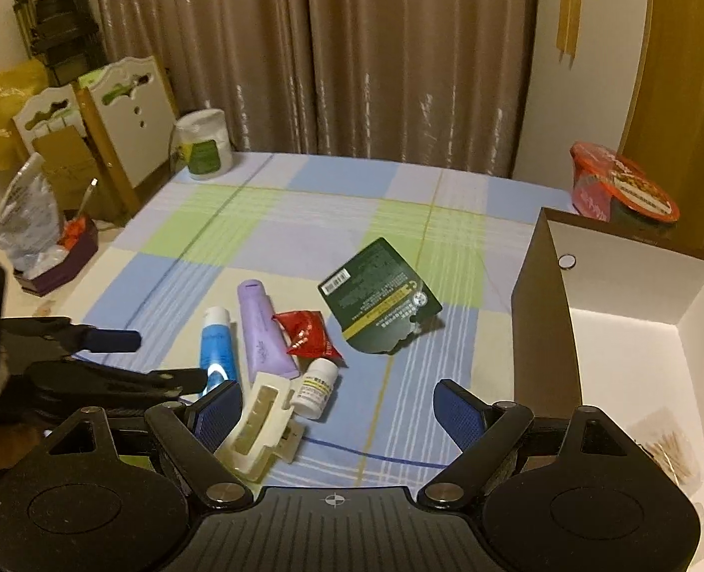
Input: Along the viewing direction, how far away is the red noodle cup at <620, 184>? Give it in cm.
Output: 39 cm
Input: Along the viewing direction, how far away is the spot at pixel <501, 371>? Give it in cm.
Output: 32 cm
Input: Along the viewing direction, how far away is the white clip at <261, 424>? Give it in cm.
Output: 27 cm
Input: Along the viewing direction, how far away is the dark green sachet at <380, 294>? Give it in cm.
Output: 37 cm
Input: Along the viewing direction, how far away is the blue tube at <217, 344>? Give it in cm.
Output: 33 cm
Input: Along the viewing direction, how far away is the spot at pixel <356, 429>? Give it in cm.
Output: 29 cm
